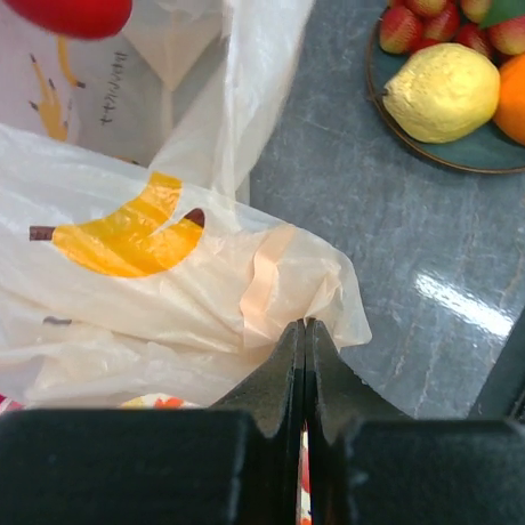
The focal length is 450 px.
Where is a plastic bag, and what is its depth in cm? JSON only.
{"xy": [169, 296], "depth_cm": 15.1}
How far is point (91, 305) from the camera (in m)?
0.152
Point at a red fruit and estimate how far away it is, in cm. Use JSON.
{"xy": [514, 34], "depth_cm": 34.2}
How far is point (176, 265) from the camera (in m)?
0.152
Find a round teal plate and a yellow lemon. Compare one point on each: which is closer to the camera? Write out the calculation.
Round teal plate: pixel (485, 151), depth ≈ 37.7 cm
Yellow lemon: pixel (443, 94), depth ≈ 32.0 cm
Comparison: 32.0 < 37.7
Closer: yellow lemon
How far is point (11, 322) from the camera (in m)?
0.156
